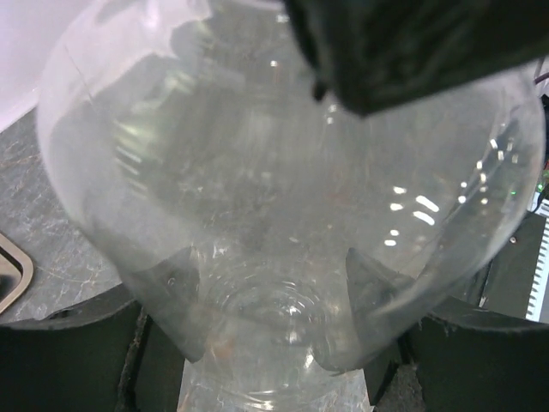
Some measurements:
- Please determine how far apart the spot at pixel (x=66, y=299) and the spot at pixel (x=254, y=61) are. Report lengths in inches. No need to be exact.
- The distance is about 16 in.
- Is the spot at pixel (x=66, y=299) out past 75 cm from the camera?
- No.
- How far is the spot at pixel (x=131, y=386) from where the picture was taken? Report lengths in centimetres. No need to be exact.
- Estimated at 7 cm.
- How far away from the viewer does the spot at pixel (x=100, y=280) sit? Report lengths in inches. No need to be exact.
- Looks like 17 in.
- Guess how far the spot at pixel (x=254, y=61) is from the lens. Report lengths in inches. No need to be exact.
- I'd estimate 8 in.
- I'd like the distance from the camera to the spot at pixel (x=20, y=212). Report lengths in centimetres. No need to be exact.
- About 49 cm.
